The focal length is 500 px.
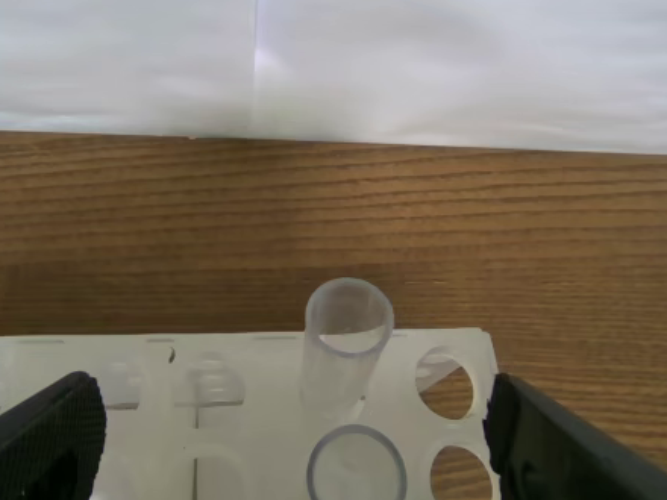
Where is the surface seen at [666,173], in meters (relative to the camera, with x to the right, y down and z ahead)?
(0.198, -0.046, 0.312)

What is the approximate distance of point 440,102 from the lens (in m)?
0.265

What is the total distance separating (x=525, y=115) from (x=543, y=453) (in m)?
0.236

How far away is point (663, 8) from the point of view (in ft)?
0.751

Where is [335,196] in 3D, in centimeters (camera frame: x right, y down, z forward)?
(0.1, -2.9, 26.7)

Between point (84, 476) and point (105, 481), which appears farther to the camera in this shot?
point (105, 481)

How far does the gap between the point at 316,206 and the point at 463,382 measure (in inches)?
5.55

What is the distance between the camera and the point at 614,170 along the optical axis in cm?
30.7

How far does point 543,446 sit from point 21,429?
0.255 feet

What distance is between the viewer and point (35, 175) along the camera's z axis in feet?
0.805

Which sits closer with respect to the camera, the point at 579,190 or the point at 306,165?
the point at 306,165

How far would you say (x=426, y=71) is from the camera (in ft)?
0.810

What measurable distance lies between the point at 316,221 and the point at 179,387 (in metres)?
0.146

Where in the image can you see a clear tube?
(347, 335)

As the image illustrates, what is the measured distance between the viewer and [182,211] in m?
0.248

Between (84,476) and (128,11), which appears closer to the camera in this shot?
(84,476)

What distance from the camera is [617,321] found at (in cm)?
25.8

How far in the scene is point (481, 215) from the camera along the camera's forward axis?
276 millimetres
